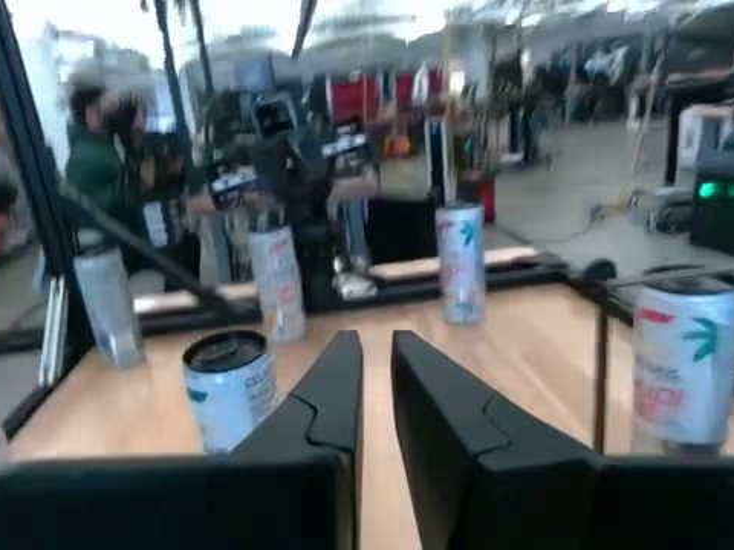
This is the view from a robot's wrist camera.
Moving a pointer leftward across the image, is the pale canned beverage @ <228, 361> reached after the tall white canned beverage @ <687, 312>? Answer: yes
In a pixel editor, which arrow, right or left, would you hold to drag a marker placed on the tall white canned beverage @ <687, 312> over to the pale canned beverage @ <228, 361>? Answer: left
